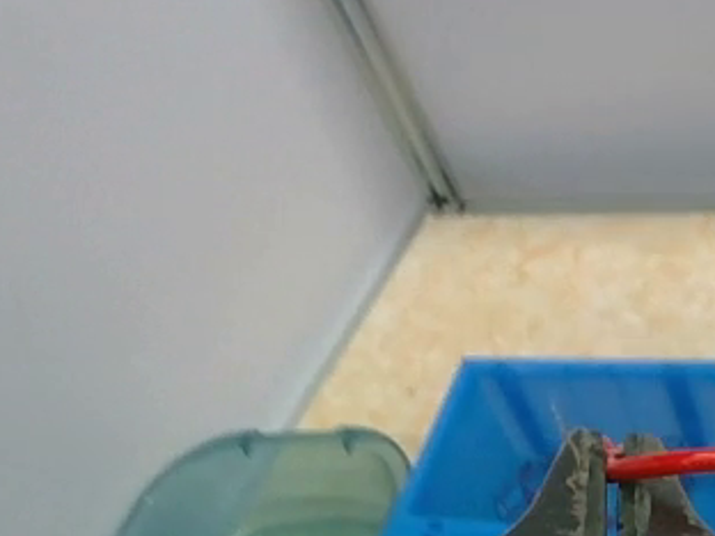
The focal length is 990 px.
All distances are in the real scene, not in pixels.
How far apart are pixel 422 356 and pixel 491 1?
352 mm

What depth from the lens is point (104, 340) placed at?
851 mm

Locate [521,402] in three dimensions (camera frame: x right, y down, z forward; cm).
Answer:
(12.5, 10.3, 75.2)

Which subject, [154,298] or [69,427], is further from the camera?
[154,298]

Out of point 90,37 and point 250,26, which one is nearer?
point 90,37

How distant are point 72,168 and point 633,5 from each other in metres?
0.495

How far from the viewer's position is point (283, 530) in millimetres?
879

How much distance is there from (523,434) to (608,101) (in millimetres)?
389

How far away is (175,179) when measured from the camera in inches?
35.58

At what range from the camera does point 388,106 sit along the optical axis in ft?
3.667

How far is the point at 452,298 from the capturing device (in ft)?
3.317

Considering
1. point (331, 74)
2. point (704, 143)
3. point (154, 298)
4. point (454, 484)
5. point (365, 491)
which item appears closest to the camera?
point (454, 484)

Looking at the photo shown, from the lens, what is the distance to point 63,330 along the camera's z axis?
0.822 m

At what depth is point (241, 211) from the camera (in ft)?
3.163

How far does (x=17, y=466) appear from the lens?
2.605 ft

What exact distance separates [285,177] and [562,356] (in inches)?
12.71

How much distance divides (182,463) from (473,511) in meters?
0.260

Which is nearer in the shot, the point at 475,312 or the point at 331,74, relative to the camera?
the point at 475,312

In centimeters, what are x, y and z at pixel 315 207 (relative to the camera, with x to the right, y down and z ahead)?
(-3.6, -6.0, 103.8)

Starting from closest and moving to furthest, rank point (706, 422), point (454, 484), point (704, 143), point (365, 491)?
1. point (706, 422)
2. point (454, 484)
3. point (365, 491)
4. point (704, 143)

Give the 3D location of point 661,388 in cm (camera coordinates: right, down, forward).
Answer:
(21.2, 8.4, 67.1)

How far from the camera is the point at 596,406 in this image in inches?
28.27

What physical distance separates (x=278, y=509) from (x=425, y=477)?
22.6 centimetres
